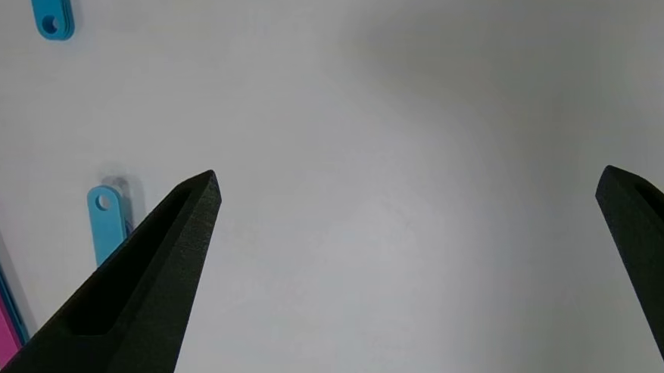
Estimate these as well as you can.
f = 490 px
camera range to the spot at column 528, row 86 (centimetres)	25
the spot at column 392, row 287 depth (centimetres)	28
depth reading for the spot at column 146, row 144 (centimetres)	30
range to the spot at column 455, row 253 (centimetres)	27
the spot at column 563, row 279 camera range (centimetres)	26
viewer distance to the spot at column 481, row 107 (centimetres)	26
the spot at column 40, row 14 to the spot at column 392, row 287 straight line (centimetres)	25
